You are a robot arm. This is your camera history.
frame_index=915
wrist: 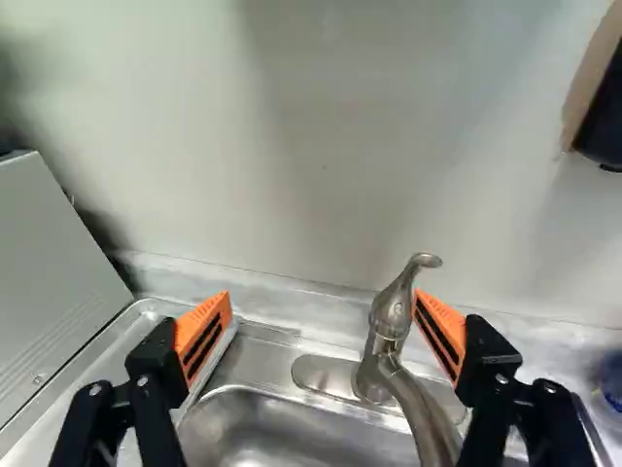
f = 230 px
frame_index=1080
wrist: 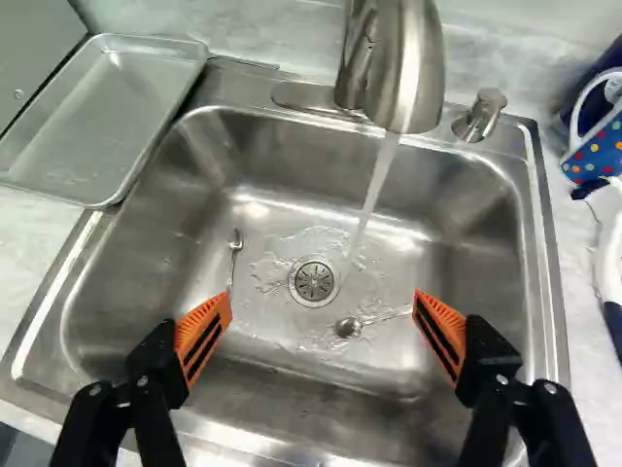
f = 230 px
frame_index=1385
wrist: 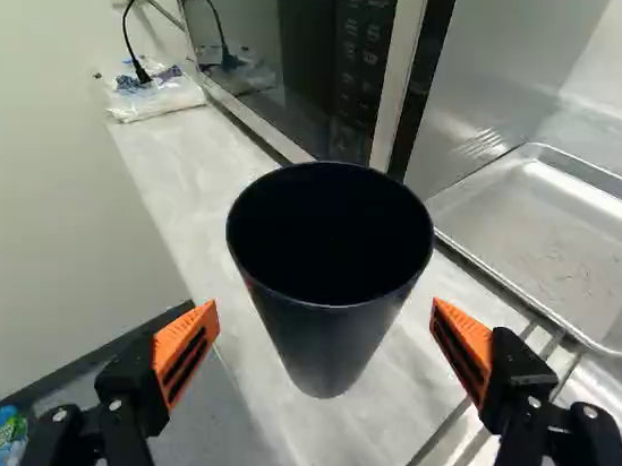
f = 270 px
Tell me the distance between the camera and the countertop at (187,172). 439 mm
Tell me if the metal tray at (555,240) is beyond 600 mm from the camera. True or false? false
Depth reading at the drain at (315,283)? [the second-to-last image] 503 mm
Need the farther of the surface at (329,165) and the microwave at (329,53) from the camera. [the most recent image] the microwave at (329,53)
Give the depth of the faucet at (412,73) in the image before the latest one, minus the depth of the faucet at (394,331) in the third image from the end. -116 mm
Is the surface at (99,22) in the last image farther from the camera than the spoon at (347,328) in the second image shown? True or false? true
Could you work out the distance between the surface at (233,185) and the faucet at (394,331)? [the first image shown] 285 mm
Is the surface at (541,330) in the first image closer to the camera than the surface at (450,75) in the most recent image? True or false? false
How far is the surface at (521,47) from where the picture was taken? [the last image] 251 mm
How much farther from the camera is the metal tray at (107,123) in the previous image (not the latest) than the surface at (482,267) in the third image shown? 84 mm
